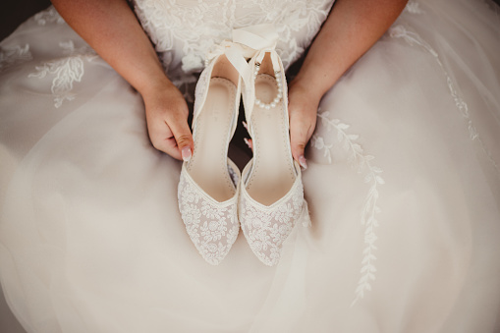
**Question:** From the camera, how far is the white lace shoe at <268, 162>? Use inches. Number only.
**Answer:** 18.4

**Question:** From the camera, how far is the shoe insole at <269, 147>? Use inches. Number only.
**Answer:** 18.6

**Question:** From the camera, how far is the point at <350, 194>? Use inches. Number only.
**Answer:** 15.5

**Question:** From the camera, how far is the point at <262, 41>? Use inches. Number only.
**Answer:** 16.8

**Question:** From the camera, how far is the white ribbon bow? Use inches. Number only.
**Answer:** 17.8

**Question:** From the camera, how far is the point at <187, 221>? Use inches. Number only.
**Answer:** 15.5

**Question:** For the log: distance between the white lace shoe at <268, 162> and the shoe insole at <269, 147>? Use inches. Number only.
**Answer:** 0.7

